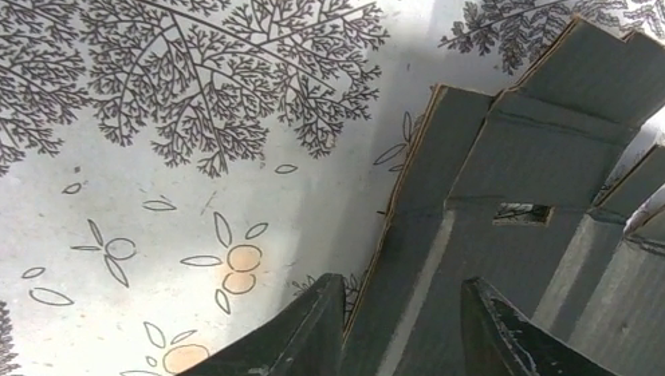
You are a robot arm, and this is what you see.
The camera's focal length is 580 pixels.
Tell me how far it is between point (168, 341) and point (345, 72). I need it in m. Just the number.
0.090
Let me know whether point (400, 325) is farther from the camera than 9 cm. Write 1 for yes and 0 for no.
1
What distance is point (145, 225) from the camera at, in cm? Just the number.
15.2
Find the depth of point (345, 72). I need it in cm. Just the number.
15.1
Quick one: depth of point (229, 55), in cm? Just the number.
14.1
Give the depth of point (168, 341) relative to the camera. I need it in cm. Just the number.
16.9
